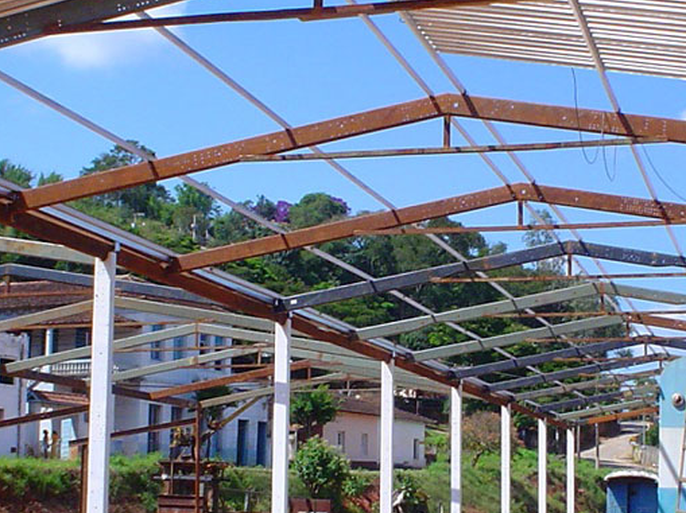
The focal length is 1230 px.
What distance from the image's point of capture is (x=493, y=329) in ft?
176

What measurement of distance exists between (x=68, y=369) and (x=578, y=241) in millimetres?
28280

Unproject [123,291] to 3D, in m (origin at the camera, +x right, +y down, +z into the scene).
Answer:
(-3.07, 0.50, 17.26)

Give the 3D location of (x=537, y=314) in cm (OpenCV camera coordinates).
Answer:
(345, 103, 2170)

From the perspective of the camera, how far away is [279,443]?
1781 cm

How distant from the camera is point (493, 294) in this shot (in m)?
31.7

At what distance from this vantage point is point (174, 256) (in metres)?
15.2

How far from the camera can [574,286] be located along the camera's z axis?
19.8 metres

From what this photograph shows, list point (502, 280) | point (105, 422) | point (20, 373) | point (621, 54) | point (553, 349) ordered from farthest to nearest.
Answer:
point (553, 349)
point (20, 373)
point (502, 280)
point (105, 422)
point (621, 54)

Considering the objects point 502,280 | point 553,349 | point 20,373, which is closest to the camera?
point 502,280

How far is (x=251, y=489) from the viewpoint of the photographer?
3507 centimetres

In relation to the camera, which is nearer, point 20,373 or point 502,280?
point 502,280

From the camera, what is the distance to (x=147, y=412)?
4669 cm

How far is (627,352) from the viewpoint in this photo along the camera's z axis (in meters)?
36.4

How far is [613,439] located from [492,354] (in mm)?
25033

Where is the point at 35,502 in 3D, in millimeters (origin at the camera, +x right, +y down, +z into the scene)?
(-7594, 6109, 30437)

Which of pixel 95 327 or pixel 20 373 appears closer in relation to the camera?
pixel 95 327

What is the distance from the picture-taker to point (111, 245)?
45.6ft

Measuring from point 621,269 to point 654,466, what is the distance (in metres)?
30.5

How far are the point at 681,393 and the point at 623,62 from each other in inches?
180

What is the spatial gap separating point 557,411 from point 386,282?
1892cm

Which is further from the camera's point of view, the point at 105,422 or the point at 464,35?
the point at 105,422

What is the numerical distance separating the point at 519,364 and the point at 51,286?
15724mm
